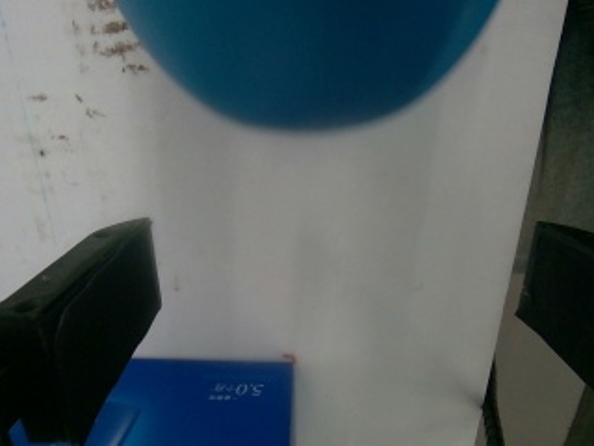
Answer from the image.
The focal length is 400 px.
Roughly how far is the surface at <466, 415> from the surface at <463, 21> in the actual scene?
About 27 centimetres.
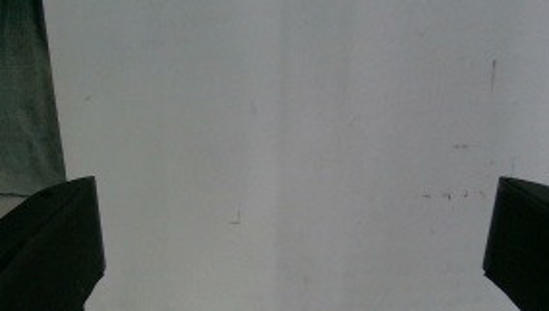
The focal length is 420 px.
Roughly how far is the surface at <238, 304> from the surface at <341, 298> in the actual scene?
About 6 centimetres.
